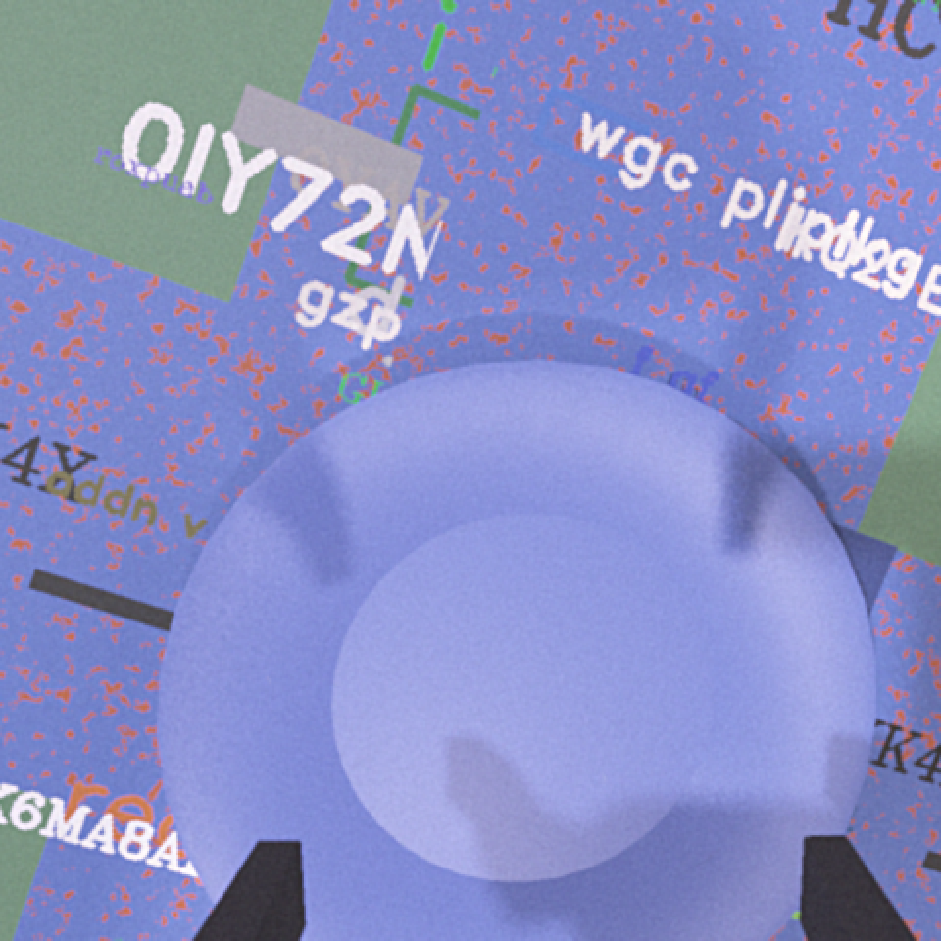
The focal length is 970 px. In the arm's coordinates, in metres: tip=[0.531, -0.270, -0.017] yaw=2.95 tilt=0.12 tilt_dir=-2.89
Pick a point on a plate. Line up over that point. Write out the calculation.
Plate: pixel (522, 667)
Spot straight below the gripper: (517, 705)
Gap right in the picture ≈ 0.001 m
Gap up in the picture ≈ 0.008 m
Picture right, in the arm's axes = (cos(yaw), sin(yaw)) = (cos(2.95), sin(2.95)) = (-0.982, 0.190)
Picture up, in the arm's axes = (-sin(yaw), cos(yaw)) = (-0.190, -0.982)
Move = gap right * picture right + gap up * picture up = 0.001 * (-0.982, 0.190) + 0.008 * (-0.190, -0.982) = (-0.003, -0.008) m
New position = tip + move = (0.531, -0.270) + (-0.003, -0.008) = (0.528, -0.278) m
Length of the move = sqrt((-0.003)^2 + (-0.008)^2) = 0.009 m
Lined up to begin with (within 0.02 m)? 0.009 < 0.02, so yes
